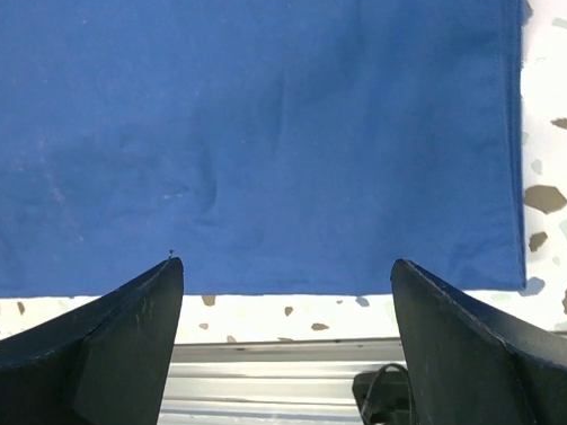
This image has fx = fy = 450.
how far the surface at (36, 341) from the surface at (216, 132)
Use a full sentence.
In the real scene, the surface at (36, 341) and the surface at (216, 132) are separated by 19.3 cm, point to point.
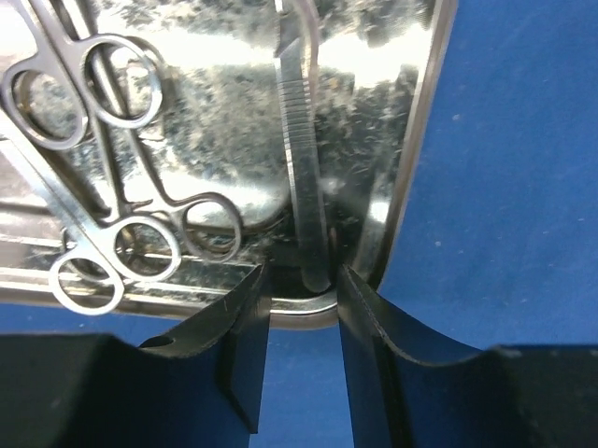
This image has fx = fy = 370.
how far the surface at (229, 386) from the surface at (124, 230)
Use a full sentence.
In the real scene, the surface at (229, 386) and the surface at (124, 230) are separated by 9.9 cm, point to point.
